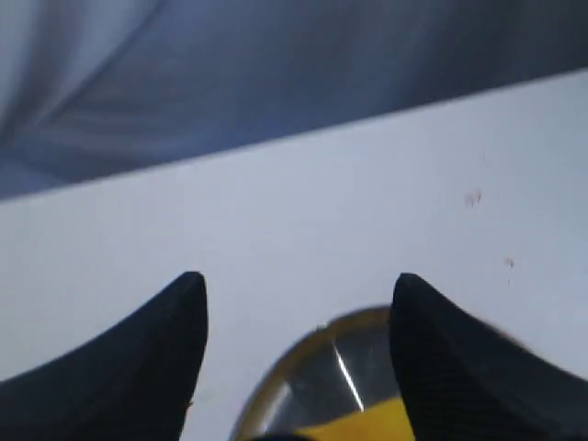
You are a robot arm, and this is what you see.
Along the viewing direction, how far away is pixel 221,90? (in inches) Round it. Its depth is about 25 inches.
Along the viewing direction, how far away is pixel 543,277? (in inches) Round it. Its depth is about 14 inches.
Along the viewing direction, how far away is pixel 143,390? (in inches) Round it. Its depth is about 3 inches.
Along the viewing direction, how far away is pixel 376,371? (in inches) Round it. Its depth is about 14 inches.
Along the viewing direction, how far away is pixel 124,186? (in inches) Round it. Its depth is about 24 inches.
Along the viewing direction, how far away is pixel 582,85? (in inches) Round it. Its depth is about 18 inches.
